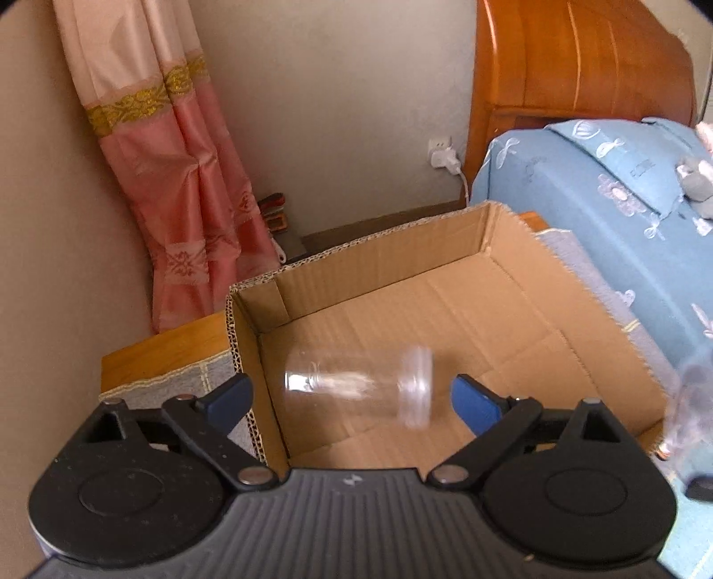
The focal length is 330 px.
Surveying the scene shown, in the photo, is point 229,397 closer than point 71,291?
Yes

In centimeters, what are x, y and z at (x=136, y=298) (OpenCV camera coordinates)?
(-40.2, -0.1, 52.4)

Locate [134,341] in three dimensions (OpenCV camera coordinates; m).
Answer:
(-0.372, 0.072, 0.474)

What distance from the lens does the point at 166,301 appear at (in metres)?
0.568

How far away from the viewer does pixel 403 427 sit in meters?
0.221

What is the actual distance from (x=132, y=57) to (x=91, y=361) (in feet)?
1.406

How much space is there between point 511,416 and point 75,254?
519 mm

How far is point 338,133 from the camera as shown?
860mm

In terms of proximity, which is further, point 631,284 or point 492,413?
point 631,284

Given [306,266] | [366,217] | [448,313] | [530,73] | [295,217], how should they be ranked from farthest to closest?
[366,217] → [295,217] → [530,73] → [448,313] → [306,266]

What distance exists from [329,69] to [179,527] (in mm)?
918

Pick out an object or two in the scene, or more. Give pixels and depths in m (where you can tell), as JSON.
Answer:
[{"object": "blue flowered bedspread", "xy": [624, 232], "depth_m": 0.516}, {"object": "pink curtain", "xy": [178, 178], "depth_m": 0.505}, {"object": "clear plastic jar", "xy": [361, 383]}, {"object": "grey cloth", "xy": [178, 383], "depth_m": 0.264}, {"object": "charger", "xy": [444, 156], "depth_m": 0.986}, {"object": "open cardboard box", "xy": [379, 267], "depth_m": 0.283}]

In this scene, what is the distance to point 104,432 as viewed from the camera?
0.070 m

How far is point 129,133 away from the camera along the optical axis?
15.27 inches

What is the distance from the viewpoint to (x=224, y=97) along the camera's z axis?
671 millimetres

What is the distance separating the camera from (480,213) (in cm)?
28.5

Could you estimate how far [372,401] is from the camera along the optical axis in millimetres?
234

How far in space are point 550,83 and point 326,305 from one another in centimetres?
95.8
